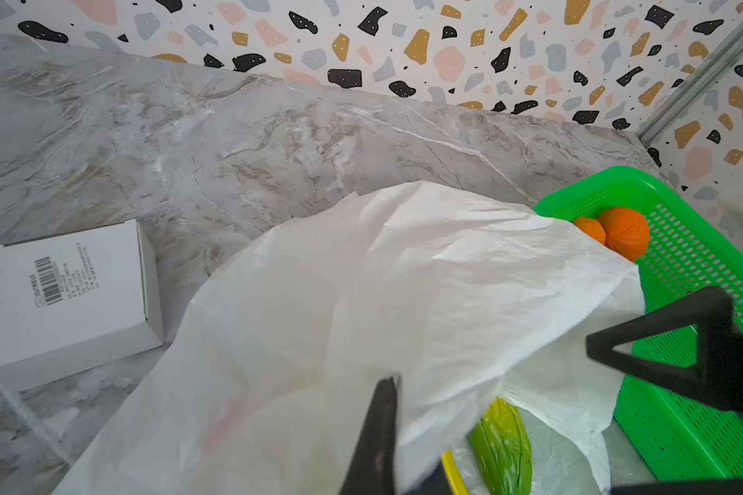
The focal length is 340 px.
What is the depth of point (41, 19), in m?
0.438
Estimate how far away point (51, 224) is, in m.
0.321
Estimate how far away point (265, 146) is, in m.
0.443
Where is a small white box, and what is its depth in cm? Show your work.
Location: (71, 302)
Endpoints: (49, 237), (75, 373)
Size in pixels = sqrt((75 - 49)**2 + (373 - 237)**2) = 138 px
Real size ~ 10.0 cm
Distance from the camera = focal length * real size / size in pixels = 340 * 10.0 / 138 = 24.6 cm
